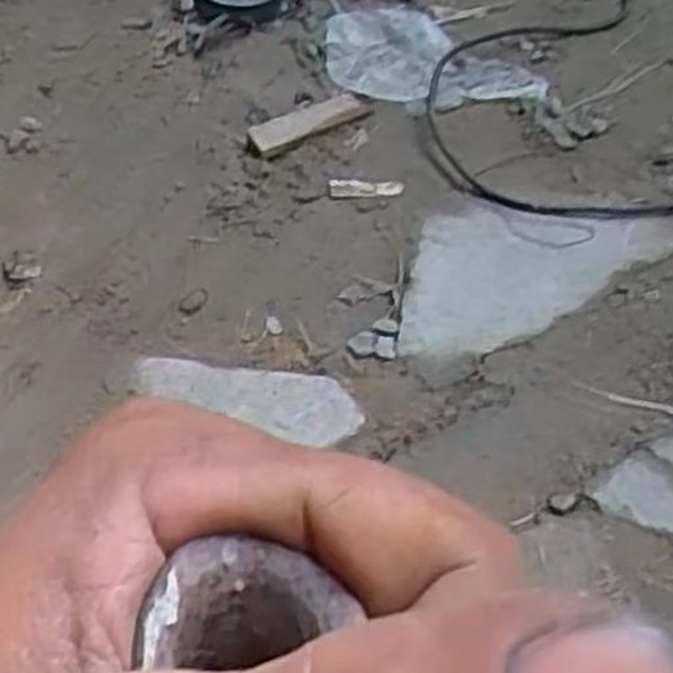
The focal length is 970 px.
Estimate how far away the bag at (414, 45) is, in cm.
86.0
